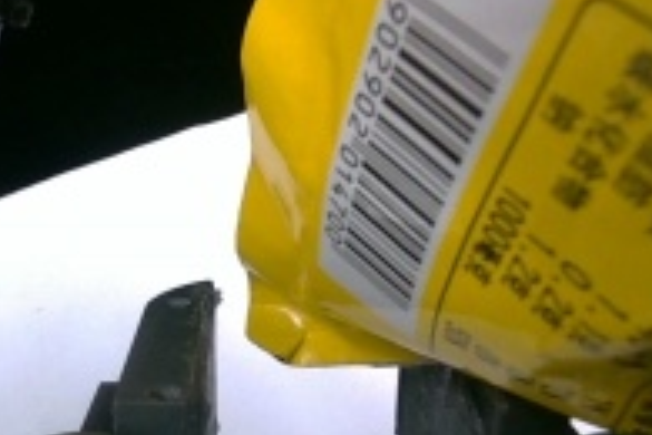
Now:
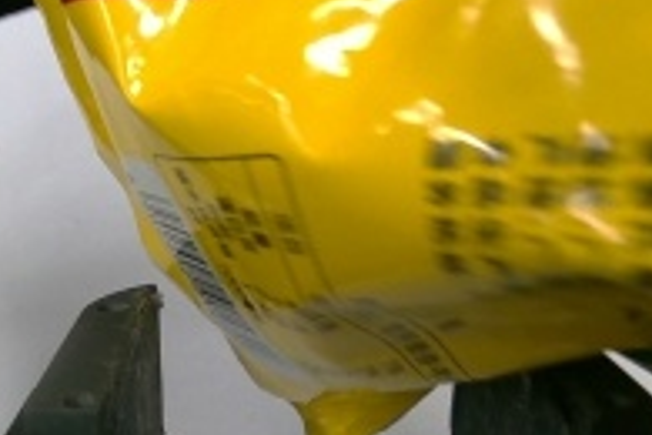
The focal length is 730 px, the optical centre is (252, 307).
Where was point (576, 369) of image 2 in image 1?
on the gripper
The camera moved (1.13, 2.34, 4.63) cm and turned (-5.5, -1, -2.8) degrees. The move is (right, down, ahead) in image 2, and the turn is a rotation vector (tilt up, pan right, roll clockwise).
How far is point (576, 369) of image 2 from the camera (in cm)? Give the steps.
Same point in image 1: it moves with the camera, so can't triangulate
Estimated depth ≈ 8.1 cm
